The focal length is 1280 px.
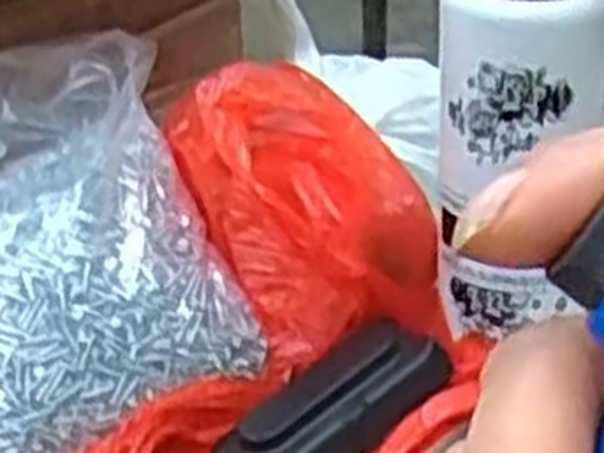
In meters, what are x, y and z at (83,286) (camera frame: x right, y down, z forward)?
(-0.092, 0.025, 0.538)

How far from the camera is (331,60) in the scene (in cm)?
72.1

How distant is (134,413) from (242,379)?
0.188 feet

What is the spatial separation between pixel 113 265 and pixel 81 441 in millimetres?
75

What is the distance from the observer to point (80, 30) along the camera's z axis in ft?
2.038

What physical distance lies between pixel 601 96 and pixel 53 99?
24.7cm

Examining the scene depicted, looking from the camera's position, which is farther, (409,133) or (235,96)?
(409,133)

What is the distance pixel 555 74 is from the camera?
504mm

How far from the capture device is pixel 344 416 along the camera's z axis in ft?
1.786

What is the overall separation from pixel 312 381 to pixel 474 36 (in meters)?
0.167

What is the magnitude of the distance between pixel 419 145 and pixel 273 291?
13.4 centimetres

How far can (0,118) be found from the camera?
1.880ft

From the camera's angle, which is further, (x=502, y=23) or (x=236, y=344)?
(x=236, y=344)

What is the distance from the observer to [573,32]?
0.496 meters

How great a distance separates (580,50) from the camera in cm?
50.0

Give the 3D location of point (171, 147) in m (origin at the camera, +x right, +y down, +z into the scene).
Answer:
(-0.062, -0.038, 0.613)

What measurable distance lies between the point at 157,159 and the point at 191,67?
3.75 inches

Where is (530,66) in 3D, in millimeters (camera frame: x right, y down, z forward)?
(90, -63, 503)

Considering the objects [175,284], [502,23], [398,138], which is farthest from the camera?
[398,138]

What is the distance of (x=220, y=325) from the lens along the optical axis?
57.6cm

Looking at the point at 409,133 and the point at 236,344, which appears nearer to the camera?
the point at 236,344

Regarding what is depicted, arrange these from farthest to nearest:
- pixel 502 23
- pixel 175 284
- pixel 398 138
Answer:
pixel 398 138 > pixel 175 284 > pixel 502 23
